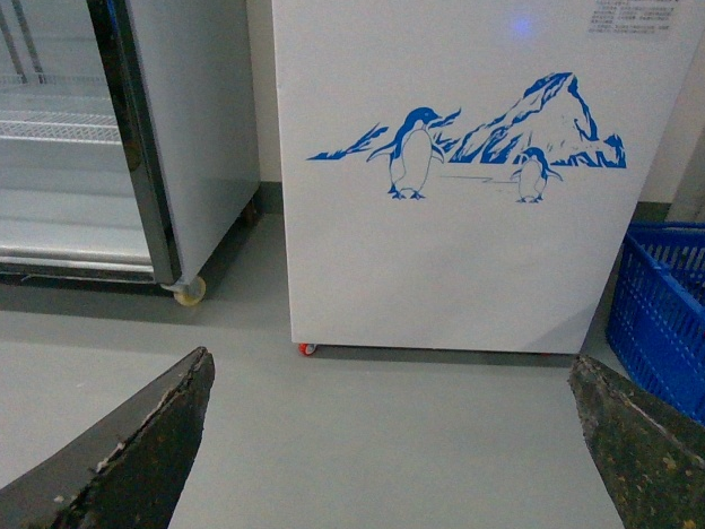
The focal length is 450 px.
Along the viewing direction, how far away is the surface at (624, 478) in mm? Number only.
81

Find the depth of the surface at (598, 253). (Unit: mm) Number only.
670

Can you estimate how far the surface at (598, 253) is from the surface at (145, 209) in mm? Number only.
706

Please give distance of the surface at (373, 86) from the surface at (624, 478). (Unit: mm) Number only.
551

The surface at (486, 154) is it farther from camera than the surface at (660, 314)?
No.

